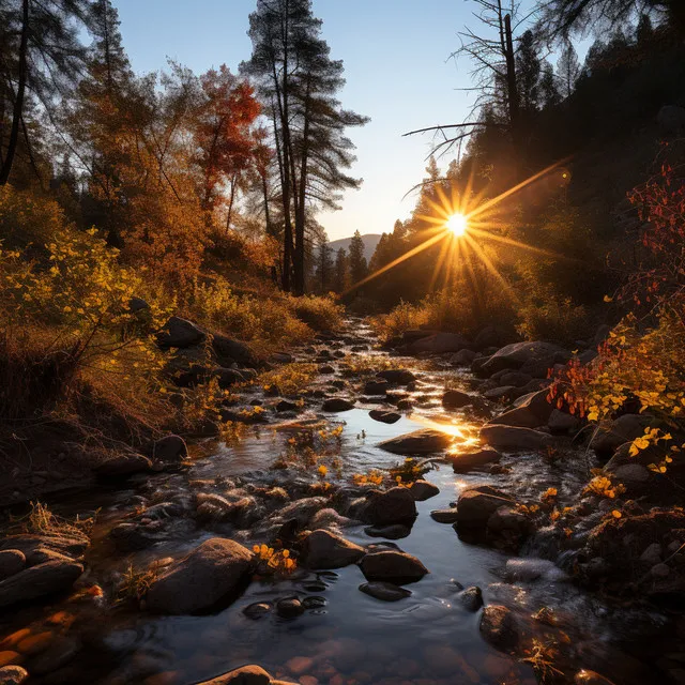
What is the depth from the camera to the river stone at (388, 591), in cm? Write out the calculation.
Opposite edges: (359, 587), (409, 597)
Real span across the view ≈ 34.4 cm
Span in pixels = √((409 − 359)² + (597 − 587)²) = 51 px
Focal length ≈ 470 px
Depth = focal length × real span ÷ span in pixels = 470 × 34.4 ÷ 51 = 317.0 cm
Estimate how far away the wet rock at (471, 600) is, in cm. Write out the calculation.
Opposite edges: (472, 586), (472, 612)
Real span across the view ≈ 17.3 cm
Span in pixels = 612 − 586 = 26 px
Depth = focal length × real span ÷ span in pixels = 470 × 17.3 ÷ 26 = 312.7 cm
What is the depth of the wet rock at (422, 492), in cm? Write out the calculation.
Opposite edges: (412, 496), (435, 485)
Real span across the view ≈ 26.3 cm
Span in pixels = √((435 − 412)² + (496 − 485)²) = 25 px
Depth = focal length × real span ÷ span in pixels = 470 × 26.3 ÷ 25 = 494.4 cm
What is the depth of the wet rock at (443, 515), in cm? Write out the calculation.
Opposite edges: (430, 515), (457, 515)
Real span across the view ≈ 24.7 cm
Span in pixels = 457 − 430 = 27 px
Depth = focal length × real span ÷ span in pixels = 470 × 24.7 ÷ 27 = 430.0 cm
